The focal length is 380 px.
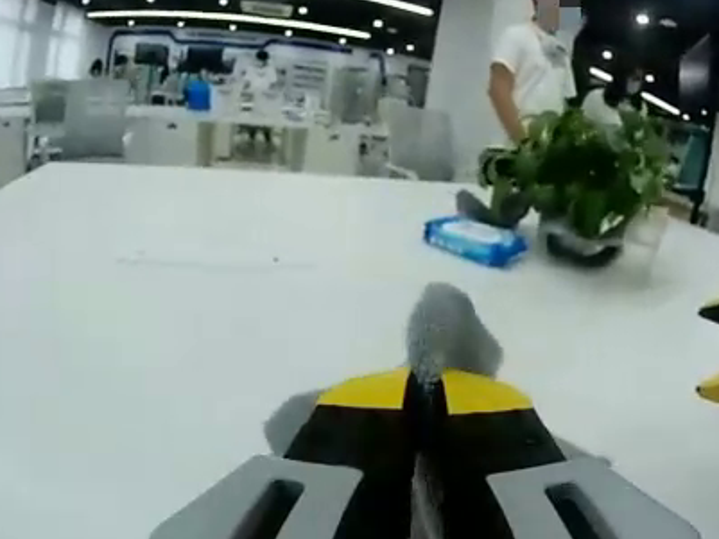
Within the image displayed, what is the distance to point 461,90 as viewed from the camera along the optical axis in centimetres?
324.0

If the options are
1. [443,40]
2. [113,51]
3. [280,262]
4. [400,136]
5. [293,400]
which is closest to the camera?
[293,400]

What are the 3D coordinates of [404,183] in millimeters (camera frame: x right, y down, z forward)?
(133, -258, 1119)

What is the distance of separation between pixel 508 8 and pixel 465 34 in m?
0.560

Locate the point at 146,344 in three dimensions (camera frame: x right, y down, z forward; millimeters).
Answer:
(-204, 78, 318)

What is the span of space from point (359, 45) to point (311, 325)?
5.619 m

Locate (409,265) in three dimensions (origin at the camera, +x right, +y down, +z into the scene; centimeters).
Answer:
(7.5, -0.5, 56.8)

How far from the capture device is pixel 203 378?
29.8 cm

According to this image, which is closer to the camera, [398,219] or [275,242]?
[275,242]

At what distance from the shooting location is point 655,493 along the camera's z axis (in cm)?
18.9

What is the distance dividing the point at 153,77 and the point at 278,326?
581.1 centimetres

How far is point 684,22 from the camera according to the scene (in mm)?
2414

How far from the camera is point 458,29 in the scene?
3238 millimetres

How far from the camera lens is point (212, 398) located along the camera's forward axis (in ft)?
0.916

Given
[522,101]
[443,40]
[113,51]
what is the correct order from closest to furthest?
1. [522,101]
2. [443,40]
3. [113,51]

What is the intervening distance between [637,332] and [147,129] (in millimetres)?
2677

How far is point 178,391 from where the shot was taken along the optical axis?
0.278 m

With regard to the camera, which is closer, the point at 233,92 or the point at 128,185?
the point at 128,185

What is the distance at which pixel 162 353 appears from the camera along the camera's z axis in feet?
1.025

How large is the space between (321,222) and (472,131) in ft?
9.412

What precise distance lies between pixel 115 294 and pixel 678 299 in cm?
86.4

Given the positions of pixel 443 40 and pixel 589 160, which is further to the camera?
pixel 443 40

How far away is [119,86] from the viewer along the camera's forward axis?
1799 mm
